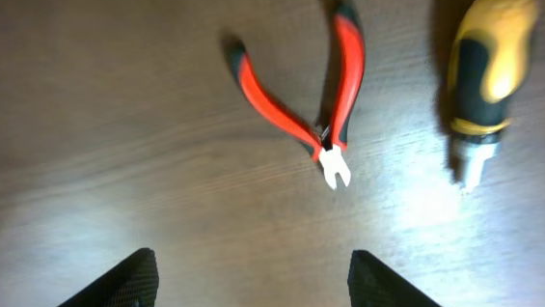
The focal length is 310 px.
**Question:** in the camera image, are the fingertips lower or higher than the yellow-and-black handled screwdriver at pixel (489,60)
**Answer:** Lower.

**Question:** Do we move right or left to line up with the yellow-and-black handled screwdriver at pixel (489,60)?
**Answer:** Right.

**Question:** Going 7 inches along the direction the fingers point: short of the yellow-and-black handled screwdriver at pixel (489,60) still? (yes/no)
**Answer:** No.

